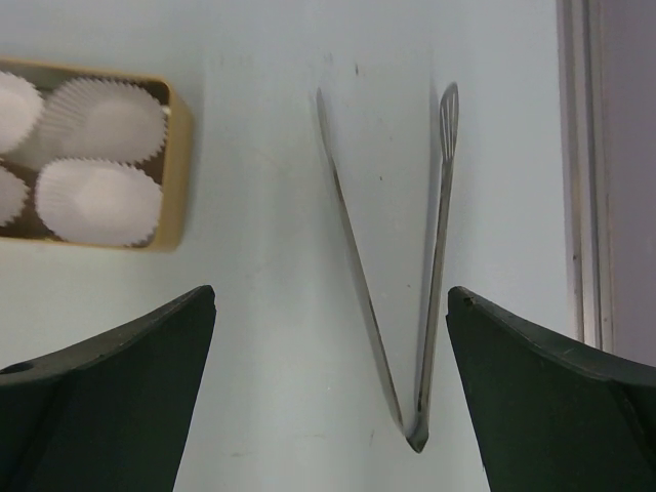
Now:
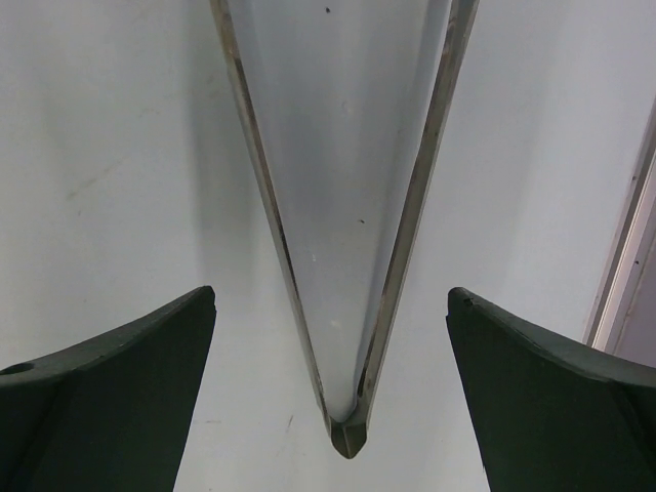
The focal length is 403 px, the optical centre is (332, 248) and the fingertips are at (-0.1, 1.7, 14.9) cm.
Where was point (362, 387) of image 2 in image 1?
[420, 404]
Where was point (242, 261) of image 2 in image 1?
[341, 315]
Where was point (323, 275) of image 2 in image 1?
[389, 316]
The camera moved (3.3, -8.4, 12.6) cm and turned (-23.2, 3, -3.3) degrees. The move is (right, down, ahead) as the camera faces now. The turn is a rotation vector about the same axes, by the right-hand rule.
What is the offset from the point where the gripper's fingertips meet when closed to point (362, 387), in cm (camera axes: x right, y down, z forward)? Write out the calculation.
Same point in image 1: (420, 404)
Lens distortion: small
With the camera's turn undone = (420, 404) rotated by (23.2, -3, 3.3) degrees = (389, 237)
Parallax in y = 237 - 387 = -150 px
Pixels from centre = 237 - 248 = -11 px
Depth = (focal length * move down - pixels from centre * move ahead) / parallax = (403 * (-8.4) - (-11) * 12.6) / (-150) = (-3385.2 - (-138.6)) / (-150) = -3246.6 / (-150) = 21.6 cm
Right of the camera = (x - centre x) * depth / focal length = (362 - 332) * 21.6 / 403 = 1.6 cm
Down from the camera = (y - centre y) * depth / focal length = (387 - 248) * 21.6 / 403 = 7.5 cm
From the fingertips = (right, down, depth) - fingertips = (1.6, 7.5, 21.6) - (-0.1, 1.7, 14.9) = (1.7, 5.8, 6.7) cm
If I closed now, would that point be between the fingertips? no
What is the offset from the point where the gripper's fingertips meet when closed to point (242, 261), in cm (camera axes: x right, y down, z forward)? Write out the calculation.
Same point in image 1: (341, 315)
Lens distortion: small
With the camera's turn undone = (341, 315) rotated by (23.2, -3, 3.3) degrees = (320, 149)
Parallax in y = 149 - 261 = -112 px
Pixels from centre = 149 - 248 = -99 px
Depth = (focal length * move down - pixels from centre * move ahead) / parallax = (403 * (-8.4) - (-99) * 12.6) / (-112) = (-3385.2 - (-1247.4)) / (-112) = -2137.8 / (-112) = 19.1 cm
Right of the camera = (x - centre x) * depth / focal length = (242 - 332) * 19.1 / 403 = -4.3 cm
Down from the camera = (y - centre y) * depth / focal length = (261 - 248) * 19.1 / 403 = 0.6 cm
From the fingertips = (right, down, depth) - fingertips = (-4.3, 0.6, 19.1) - (-0.1, 1.7, 14.9) = (-4.2, -1.1, 4.2) cm
If I closed now, would that point be between the fingertips? no
